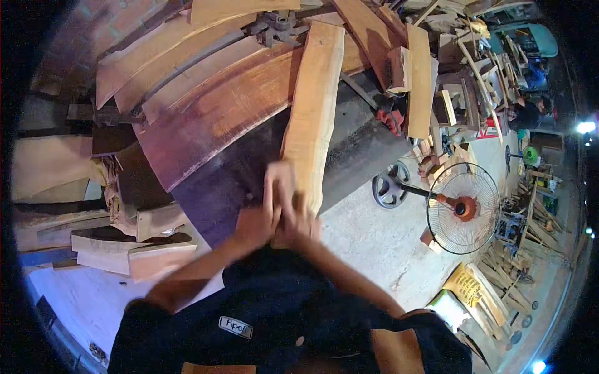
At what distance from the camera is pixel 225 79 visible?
0.364 m

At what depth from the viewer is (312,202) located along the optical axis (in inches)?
18.30

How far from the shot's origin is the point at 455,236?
720 millimetres

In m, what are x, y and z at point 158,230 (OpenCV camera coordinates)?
(-0.705, 0.200, 0.707)

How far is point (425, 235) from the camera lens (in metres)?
1.578

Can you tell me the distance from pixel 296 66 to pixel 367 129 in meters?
0.250

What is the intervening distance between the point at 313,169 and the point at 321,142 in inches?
2.60

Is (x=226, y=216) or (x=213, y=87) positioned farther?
(x=226, y=216)

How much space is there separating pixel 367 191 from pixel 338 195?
0.917m

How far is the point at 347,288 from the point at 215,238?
1.108 feet

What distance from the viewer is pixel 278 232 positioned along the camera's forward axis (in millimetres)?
393

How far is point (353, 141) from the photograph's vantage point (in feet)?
1.586

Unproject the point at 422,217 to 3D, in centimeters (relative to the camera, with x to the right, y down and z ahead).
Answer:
(108.3, 26.7, 153.1)

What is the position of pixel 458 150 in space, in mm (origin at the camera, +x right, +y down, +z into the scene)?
(1550, -388, 1450)

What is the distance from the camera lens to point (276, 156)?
0.448 m

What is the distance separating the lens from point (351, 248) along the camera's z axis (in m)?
1.424

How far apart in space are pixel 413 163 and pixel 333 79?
4.310ft

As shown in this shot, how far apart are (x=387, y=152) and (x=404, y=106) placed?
152 millimetres

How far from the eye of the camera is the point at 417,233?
1560 millimetres
